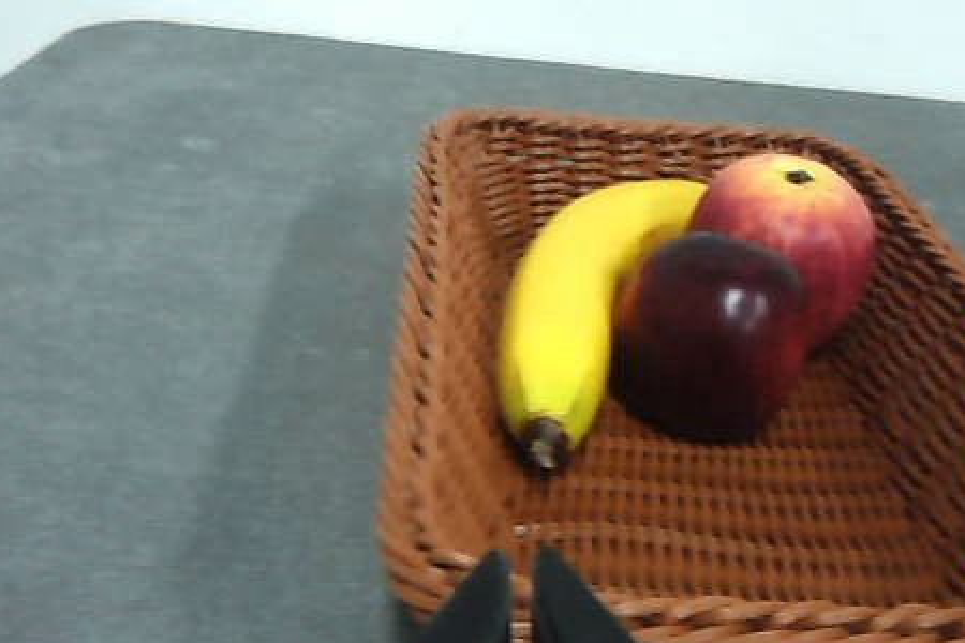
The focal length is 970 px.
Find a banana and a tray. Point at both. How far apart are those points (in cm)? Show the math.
Banana: pixel (556, 322), depth ≈ 30.5 cm
Tray: pixel (942, 545), depth ≈ 28.8 cm
Offset across the image ≈ 13.1 cm
Depth offset = 30.5 − 28.8 = 1.7 cm
Straight-line distance = √(offset across the image² + depth offset²) = √(13.1² + 1.7²) = 13.2 cm
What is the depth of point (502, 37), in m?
0.680
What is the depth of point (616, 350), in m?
0.322
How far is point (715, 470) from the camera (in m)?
0.313
